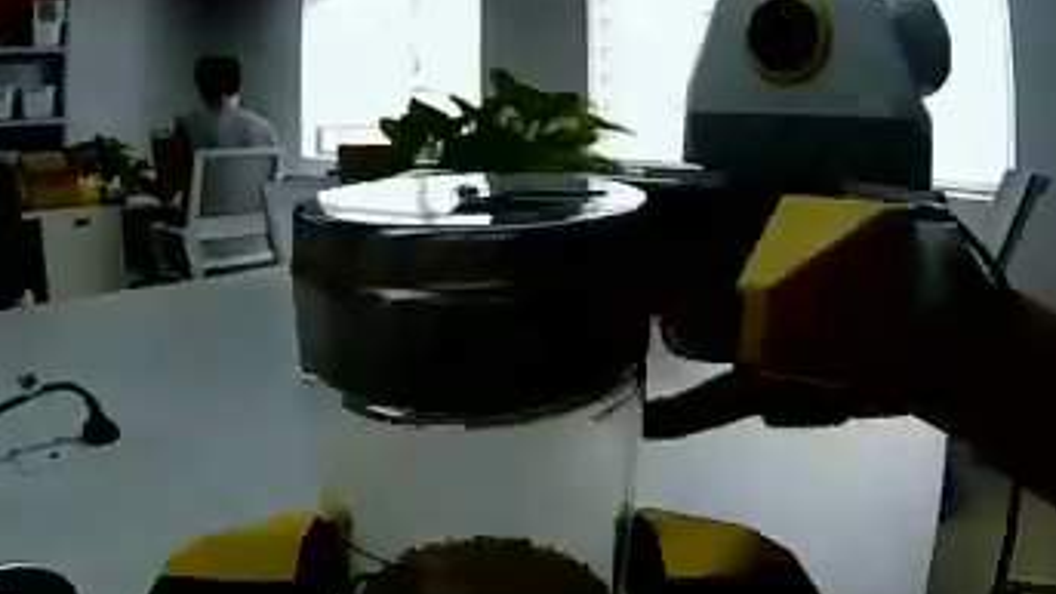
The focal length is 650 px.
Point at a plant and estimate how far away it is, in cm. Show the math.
Location: (521, 130)
Opposite edges: (383, 121), (608, 121)
Size in the image = 608 − 383 = 225 px
Physical size ≈ 36.1 cm
Distance from the camera = focal length × physical size ÷ size in the image = 650 × 36.1 ÷ 225 = 104.3 cm
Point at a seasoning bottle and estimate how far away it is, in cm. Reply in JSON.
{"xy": [469, 303], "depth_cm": 7.5}
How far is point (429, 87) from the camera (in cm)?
347.8
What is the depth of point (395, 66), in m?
3.643
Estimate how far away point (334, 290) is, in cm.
8.1
